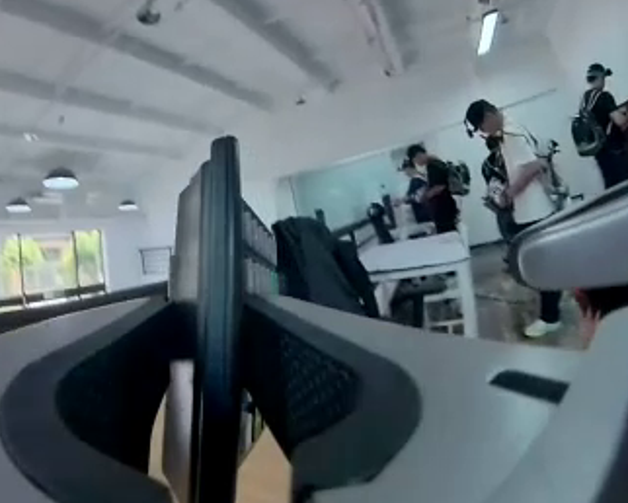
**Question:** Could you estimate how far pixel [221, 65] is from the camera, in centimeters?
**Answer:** 387.0 cm

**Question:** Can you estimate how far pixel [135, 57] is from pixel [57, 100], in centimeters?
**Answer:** 159.3 cm

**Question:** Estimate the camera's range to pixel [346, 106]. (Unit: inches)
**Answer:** 221.2 in

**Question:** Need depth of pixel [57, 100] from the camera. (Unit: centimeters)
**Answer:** 284.1 cm

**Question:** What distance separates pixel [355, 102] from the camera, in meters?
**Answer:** 5.537 m

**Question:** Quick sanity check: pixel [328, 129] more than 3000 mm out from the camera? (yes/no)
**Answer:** Yes

